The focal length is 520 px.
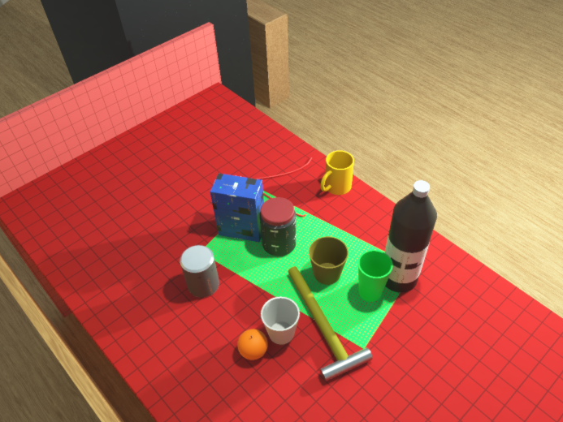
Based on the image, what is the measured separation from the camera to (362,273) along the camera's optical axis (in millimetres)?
1103

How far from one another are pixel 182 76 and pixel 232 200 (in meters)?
0.617

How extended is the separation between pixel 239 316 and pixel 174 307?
0.497ft

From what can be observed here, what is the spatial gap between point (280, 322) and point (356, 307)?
0.175m

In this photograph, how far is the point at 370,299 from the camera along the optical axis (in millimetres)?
1177

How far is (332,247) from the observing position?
47.95 inches

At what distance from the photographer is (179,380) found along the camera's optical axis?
1080mm

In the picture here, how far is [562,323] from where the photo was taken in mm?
1134

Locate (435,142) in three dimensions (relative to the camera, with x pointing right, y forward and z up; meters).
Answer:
(0.721, 2.427, 0.320)

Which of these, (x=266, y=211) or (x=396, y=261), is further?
(x=266, y=211)

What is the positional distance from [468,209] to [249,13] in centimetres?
128.7

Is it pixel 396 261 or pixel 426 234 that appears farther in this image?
pixel 396 261

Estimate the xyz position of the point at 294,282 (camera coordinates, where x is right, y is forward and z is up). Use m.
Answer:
(0.030, 1.207, -0.167)

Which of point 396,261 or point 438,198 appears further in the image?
point 438,198

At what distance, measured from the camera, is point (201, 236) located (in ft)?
4.355

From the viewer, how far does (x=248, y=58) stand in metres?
2.151

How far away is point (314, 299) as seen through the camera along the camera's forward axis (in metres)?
1.171
